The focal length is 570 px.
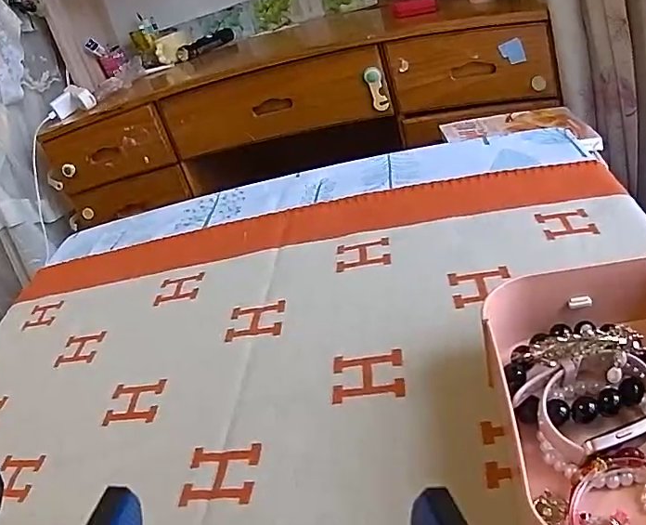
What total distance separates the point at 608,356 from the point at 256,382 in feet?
0.742

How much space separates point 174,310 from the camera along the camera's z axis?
1.596ft

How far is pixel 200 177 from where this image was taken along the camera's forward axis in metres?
1.306

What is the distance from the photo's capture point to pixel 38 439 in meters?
0.381

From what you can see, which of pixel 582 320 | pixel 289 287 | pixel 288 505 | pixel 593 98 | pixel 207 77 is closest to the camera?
pixel 288 505

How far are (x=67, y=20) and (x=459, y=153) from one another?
4.201 feet

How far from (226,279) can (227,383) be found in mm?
144

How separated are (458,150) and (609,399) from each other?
1.362 feet

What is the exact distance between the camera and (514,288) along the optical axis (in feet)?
1.044

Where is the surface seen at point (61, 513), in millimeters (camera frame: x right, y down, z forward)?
(-168, 158, 311)

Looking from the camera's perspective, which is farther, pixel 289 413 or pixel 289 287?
pixel 289 287

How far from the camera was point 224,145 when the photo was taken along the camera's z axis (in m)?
1.227

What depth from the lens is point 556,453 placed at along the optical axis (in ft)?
0.834

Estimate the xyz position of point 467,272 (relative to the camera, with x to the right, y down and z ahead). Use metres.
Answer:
(0.109, 0.006, 0.421)

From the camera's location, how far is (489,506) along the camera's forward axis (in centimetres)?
25.1

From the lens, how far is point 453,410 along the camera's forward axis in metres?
0.312

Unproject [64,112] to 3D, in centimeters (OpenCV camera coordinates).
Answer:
(-63.5, -39.6, 129.3)

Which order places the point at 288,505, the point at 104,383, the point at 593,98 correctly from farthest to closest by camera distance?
the point at 593,98, the point at 104,383, the point at 288,505

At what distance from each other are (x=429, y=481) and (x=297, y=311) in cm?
19.2

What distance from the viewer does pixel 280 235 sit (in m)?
0.550

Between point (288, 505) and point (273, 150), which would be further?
point (273, 150)

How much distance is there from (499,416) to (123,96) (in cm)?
121.5

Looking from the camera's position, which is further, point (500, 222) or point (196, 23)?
point (196, 23)
